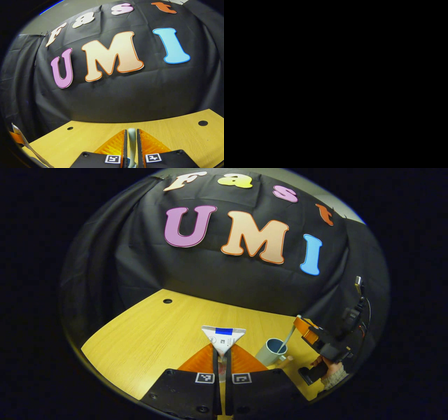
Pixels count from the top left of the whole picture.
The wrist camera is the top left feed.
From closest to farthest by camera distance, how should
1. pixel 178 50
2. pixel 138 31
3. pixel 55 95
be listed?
pixel 178 50 → pixel 138 31 → pixel 55 95

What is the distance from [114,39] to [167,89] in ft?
1.59

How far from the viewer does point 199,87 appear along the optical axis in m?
0.34

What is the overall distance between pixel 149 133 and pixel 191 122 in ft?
0.74

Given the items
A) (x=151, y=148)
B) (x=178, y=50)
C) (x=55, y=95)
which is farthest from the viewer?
(x=55, y=95)

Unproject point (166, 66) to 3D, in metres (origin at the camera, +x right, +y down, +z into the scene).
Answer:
(0.296, -0.118, 0.424)

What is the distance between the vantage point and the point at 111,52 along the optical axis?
53.5 centimetres

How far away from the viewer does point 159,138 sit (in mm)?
259

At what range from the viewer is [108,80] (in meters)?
0.54

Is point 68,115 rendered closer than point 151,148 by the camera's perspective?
No

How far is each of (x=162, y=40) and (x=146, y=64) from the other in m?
0.22

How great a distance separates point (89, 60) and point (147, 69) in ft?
1.26

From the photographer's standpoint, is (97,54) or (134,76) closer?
(134,76)

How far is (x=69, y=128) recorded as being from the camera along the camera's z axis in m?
0.52

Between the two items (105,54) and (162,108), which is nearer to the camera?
(162,108)

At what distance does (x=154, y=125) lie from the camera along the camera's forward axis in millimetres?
365

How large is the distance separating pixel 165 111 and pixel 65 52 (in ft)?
2.73

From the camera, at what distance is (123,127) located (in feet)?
1.41

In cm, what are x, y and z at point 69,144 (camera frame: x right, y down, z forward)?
(-24.7, 33.4, 31.9)

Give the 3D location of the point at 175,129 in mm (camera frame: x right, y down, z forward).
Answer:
(271, 228, 266)

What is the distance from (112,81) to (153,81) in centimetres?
23.7

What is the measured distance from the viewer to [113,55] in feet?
1.74

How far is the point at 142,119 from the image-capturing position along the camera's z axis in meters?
0.47
